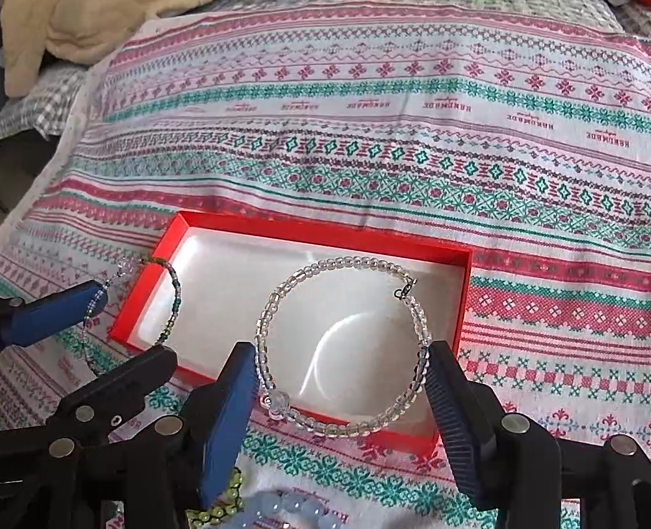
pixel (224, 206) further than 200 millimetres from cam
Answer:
Yep
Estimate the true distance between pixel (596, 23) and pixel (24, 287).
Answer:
799 millimetres
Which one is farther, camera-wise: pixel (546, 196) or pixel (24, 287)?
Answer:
Pixel (24, 287) is the more distant one.
